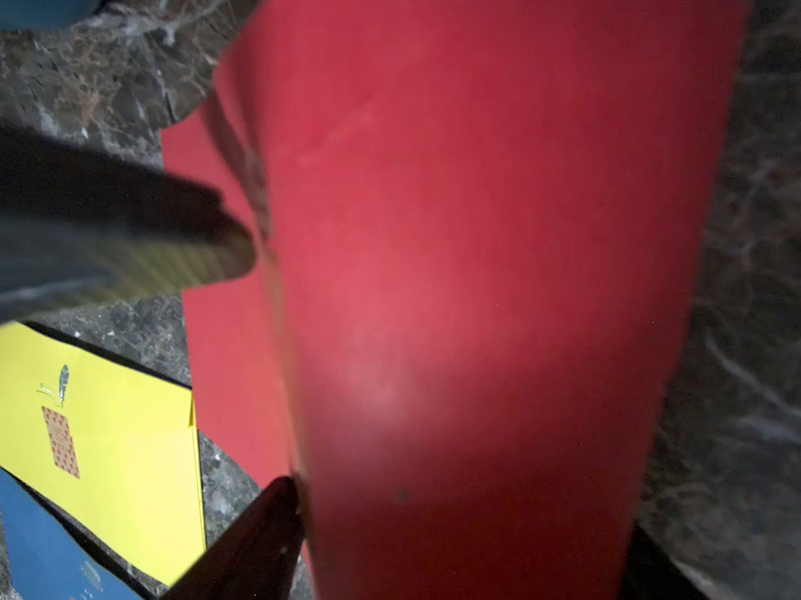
Query: Should you shift left or right to be lined up with the yellow envelope? Return JSON.
Result: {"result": "left"}
Query: Along the approach direction, how far must the gripper still advance to reach the yellow envelope? Answer in cm. A rough figure will do. Return JSON.
Result: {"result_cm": 7}
